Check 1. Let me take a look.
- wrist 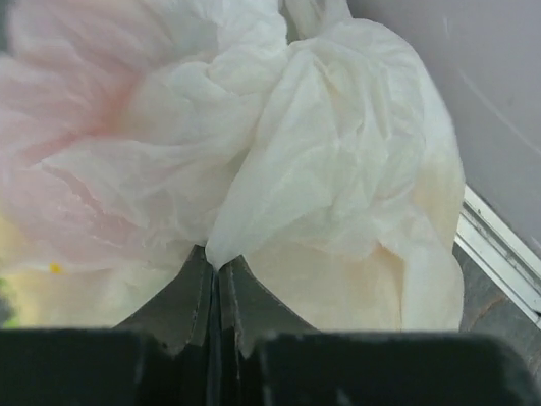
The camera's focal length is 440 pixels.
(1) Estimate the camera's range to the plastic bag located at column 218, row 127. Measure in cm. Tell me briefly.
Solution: About 15.7 centimetres.
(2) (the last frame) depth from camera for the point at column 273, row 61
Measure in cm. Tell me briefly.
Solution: Roughly 16.1 centimetres.
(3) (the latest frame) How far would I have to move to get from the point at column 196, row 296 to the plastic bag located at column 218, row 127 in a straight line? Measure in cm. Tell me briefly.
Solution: That's roughly 7.9 centimetres.
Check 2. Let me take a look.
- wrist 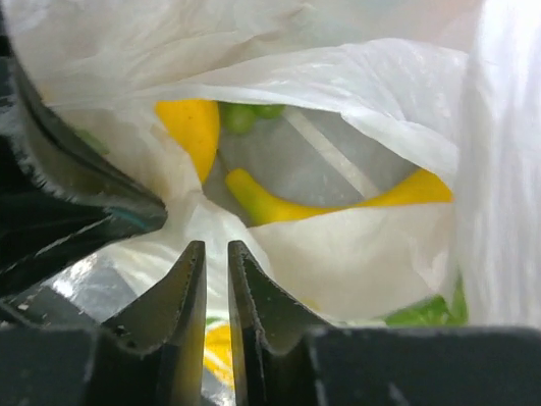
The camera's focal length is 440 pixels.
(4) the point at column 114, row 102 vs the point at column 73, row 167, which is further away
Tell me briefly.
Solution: The point at column 114, row 102 sits farther back.
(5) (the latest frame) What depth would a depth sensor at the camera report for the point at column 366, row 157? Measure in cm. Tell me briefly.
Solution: The point at column 366, row 157 sits about 26.2 centimetres away.
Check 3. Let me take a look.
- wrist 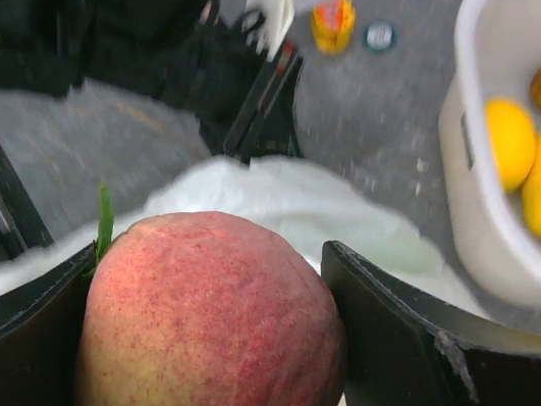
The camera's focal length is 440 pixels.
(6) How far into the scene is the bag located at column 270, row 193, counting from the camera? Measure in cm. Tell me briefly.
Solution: The depth is 31.9 centimetres.
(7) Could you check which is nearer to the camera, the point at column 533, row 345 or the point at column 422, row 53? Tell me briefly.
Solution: Pretty sure it's the point at column 533, row 345.
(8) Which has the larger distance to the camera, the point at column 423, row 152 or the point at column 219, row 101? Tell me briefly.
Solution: the point at column 423, row 152
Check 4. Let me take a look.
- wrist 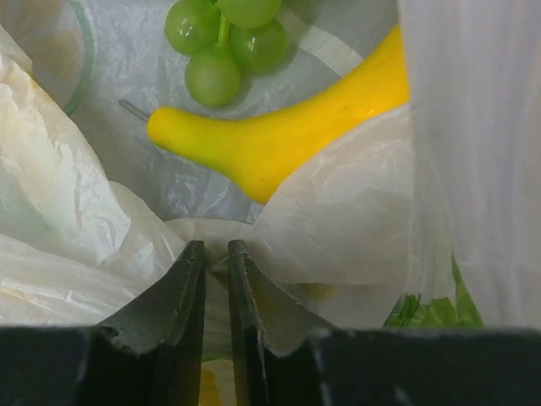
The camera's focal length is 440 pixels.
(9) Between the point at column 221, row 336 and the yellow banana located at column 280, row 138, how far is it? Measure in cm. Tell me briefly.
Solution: roughly 6.6 centimetres
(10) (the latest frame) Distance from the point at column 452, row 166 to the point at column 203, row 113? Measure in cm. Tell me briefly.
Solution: That's roughly 8.5 centimetres.
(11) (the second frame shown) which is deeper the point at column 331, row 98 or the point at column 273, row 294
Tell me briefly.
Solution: The point at column 331, row 98 is farther.
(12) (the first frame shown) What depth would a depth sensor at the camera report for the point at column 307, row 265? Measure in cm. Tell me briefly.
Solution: 15.5 centimetres or so.
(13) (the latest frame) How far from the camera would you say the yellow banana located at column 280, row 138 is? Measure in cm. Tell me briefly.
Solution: Roughly 13.7 centimetres from the viewpoint.
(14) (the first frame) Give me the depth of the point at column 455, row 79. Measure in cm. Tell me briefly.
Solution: Depth: 22.1 centimetres.
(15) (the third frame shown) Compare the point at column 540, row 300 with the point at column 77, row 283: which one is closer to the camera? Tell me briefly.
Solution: It looks like the point at column 77, row 283 is nearer.
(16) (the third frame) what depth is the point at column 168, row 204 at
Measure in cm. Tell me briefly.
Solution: About 32.4 centimetres from the camera.
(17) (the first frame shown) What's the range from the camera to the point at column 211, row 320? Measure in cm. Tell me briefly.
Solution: Its depth is about 8.6 centimetres.
